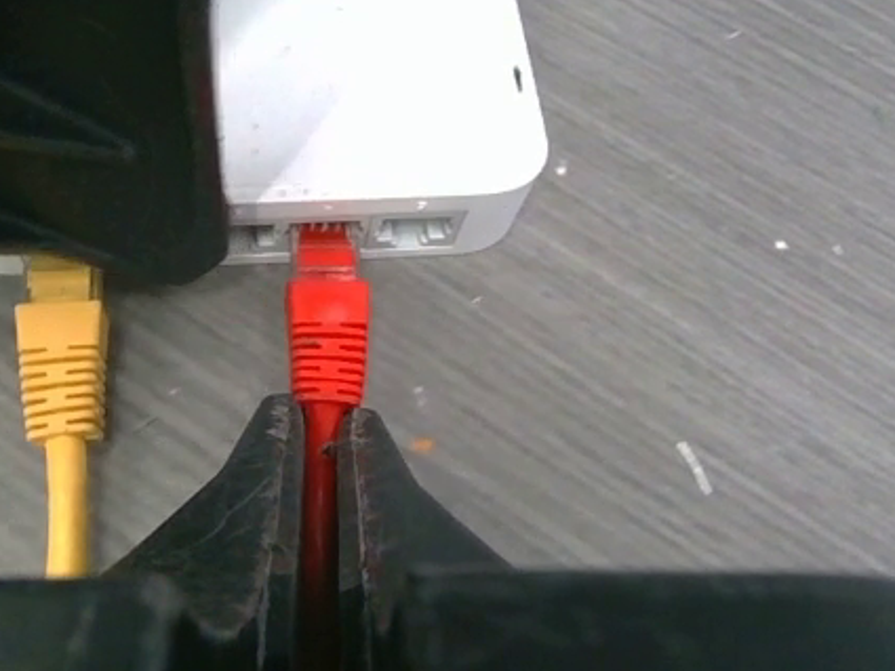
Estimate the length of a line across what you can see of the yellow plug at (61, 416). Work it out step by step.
Real size ≈ 1.1 cm
Opposite edges: (26, 416), (102, 416)
Apparent size = 102 - 26 = 76 px
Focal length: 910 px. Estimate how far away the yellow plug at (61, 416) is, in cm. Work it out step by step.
Distance = focal length × real size / apparent size = 910 × 1.1 / 76 = 13.2 cm
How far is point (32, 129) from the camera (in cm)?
10.5
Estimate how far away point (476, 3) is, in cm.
16.4
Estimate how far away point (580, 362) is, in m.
0.163
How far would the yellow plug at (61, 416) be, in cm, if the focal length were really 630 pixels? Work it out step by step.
Distance = focal length × real size / apparent size = 630 × 1.1 / 76 = 9.1 cm
